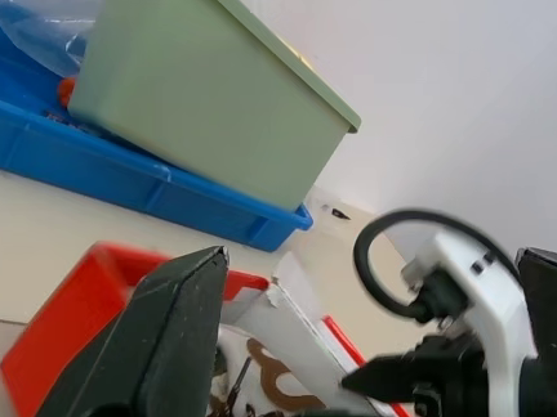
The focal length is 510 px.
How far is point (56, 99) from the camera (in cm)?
51.2
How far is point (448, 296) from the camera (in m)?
0.21
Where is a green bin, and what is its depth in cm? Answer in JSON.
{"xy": [185, 75], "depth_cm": 43.2}
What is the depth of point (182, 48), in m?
0.42
